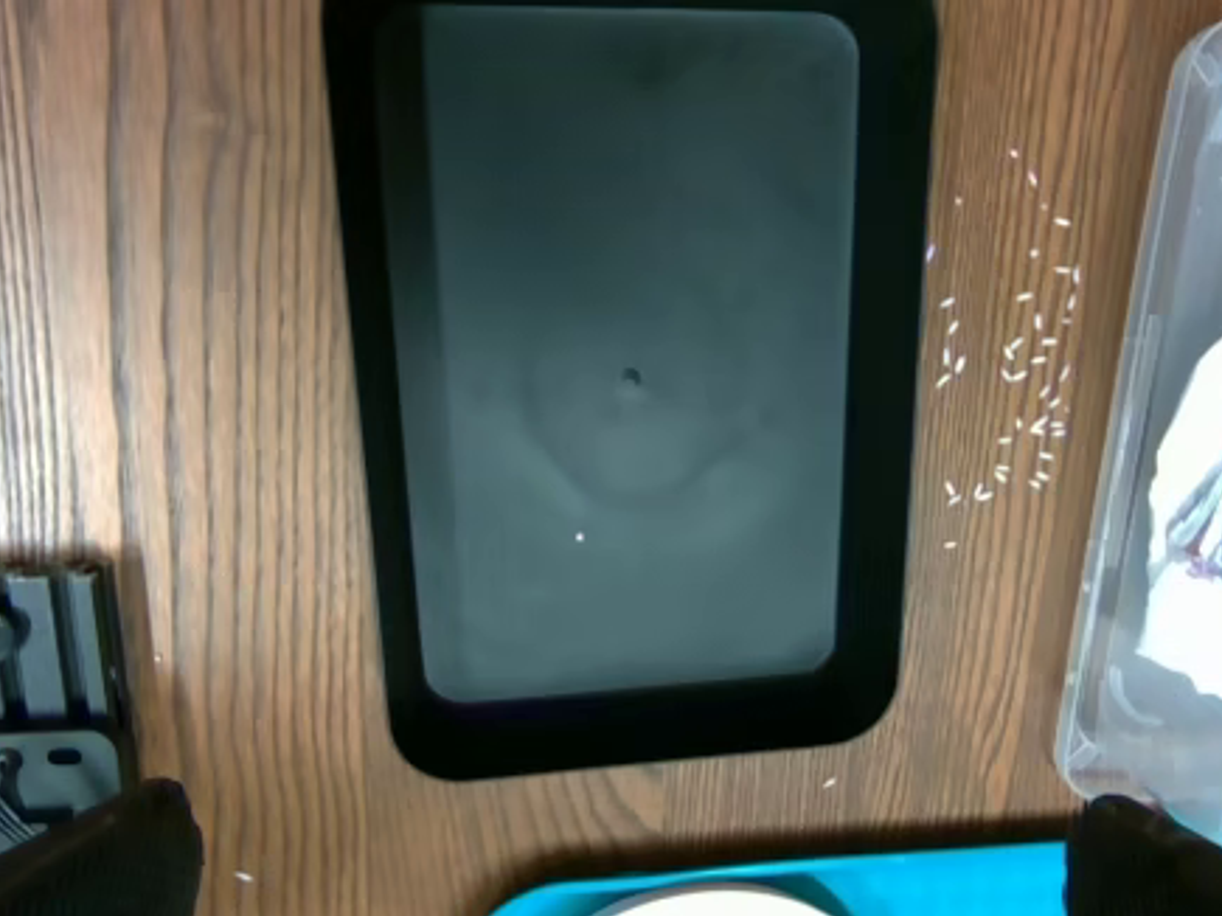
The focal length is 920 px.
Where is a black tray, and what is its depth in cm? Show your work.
Pixel: (630, 169)
Edge pixels: (358, 389), (914, 389)
Apparent span = 914 - 358 = 556 px
Actual span ≈ 20.7 cm
Distance = focal length * actual span / apparent span = 920 * 20.7 / 556 = 34.3 cm
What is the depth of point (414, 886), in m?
0.37
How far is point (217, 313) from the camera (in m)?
0.31
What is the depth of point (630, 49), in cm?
30.7
